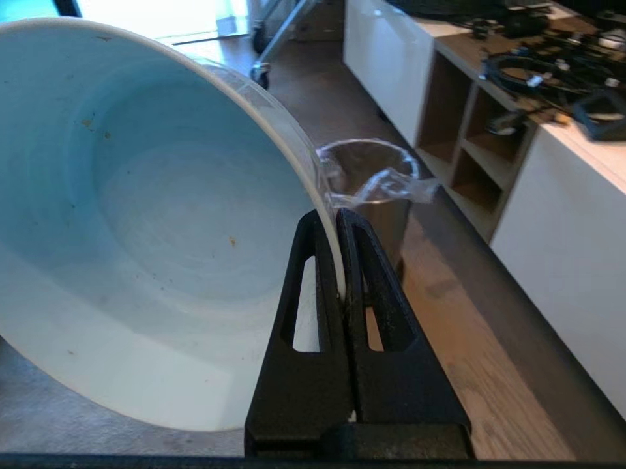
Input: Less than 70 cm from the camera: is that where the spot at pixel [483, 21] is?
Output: no
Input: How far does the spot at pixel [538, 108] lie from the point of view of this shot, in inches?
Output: From where the picture was taken, the spot at pixel [538, 108] is about 28.2 in away.
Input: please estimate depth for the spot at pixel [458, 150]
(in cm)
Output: Along the camera's viewing axis, the spot at pixel [458, 150] is 96.0 cm out.
